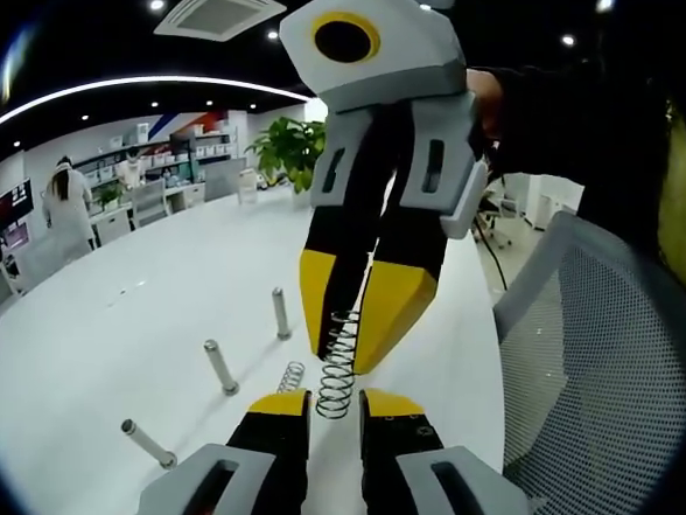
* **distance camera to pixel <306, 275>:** 11.0 cm
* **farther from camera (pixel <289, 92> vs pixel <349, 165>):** pixel <289, 92>
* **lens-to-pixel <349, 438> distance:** 14.6 cm
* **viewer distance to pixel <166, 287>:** 34.4 cm
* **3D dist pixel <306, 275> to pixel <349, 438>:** 13.1 cm
